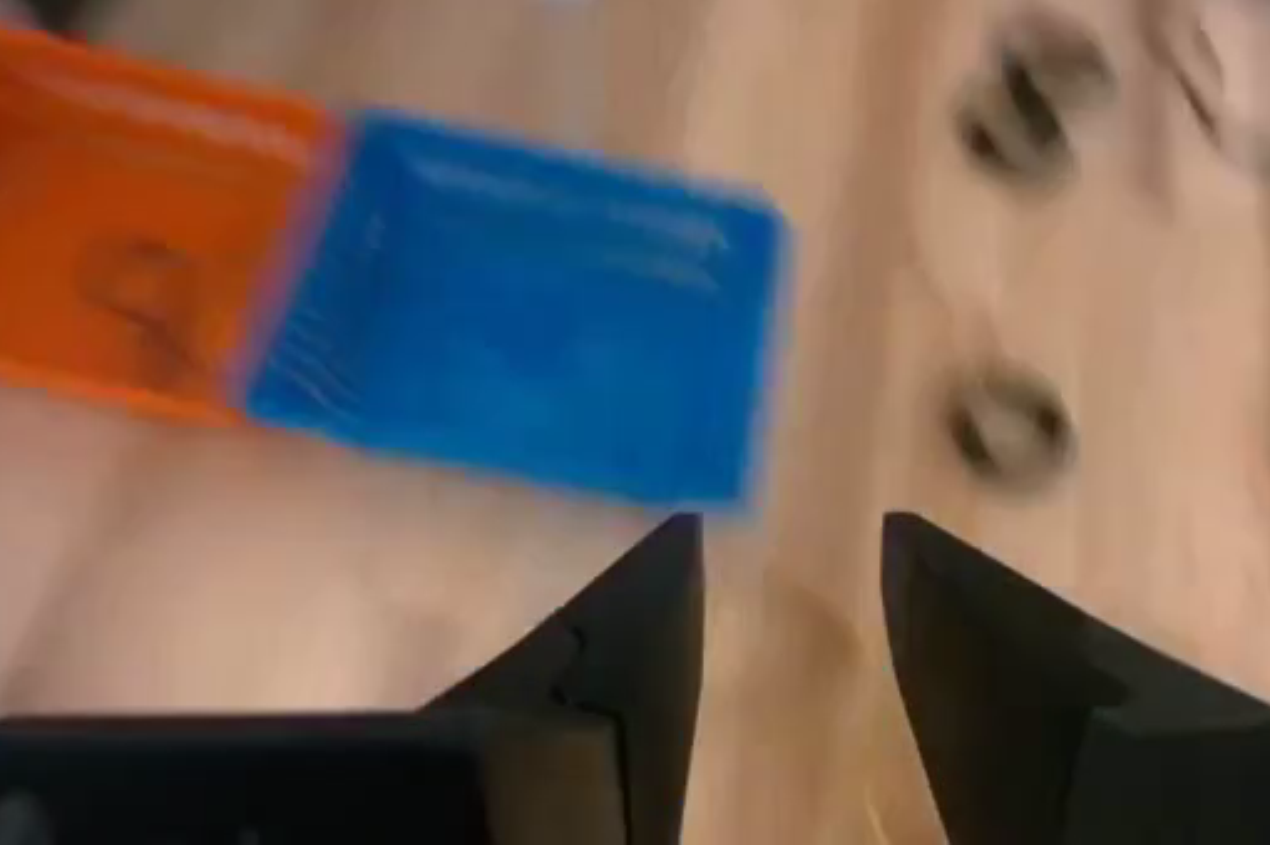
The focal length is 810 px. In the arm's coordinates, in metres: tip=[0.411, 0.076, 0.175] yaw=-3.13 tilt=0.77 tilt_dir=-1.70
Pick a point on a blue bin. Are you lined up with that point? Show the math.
Blue bin: at (525, 324)
Spot straight below the gripper: (688, 677)
Gap right in the image ≈ -0.067 m
Gap up in the image ≈ 0.129 m
Image right, in the arm's axes = (cos(yaw), sin(yaw)) = (cos(-3.13), sin(-3.13)) = (-1.000, -0.012)
Image up, in the arm's axes = (-sin(yaw), cos(yaw)) = (0.012, -1.000)
Move = gap right * image right + gap up * image up = -0.067 * (-1.000, -0.012) + 0.129 * (0.012, -1.000) = (0.069, -0.128) m
New position = tip + move = (0.411, 0.076) + (0.069, -0.128) = (0.480, -0.052) m
Distance to move = sqrt(0.069^2 + (-0.128)^2) = 0.145 m
Lined up (within 0.02 m)? 0.145 >= 0.02, so no
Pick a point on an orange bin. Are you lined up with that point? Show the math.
Orange bin: at (100, 234)
Spot straight below the gripper: (688, 677)
Gap right in the image ≈ -0.221 m
Gap up in the image ≈ 0.150 m
Image right, in the arm's axes = (cos(yaw), sin(yaw)) = (cos(-3.13), sin(-3.13)) = (-1.000, -0.012)
Image up, in the arm's axes = (-sin(yaw), cos(yaw)) = (0.012, -1.000)
Move = gap right * image right + gap up * image up = -0.221 * (-1.000, -0.012) + 0.150 * (0.012, -1.000) = (0.223, -0.147) m
New position = tip + move = (0.411, 0.076) + (0.223, -0.147) = (0.634, -0.071) m
Distance to move = sqrt(0.223^2 + (-0.147)^2) = 0.267 m
Lined up (within 0.02 m)? 0.267 >= 0.02, so no
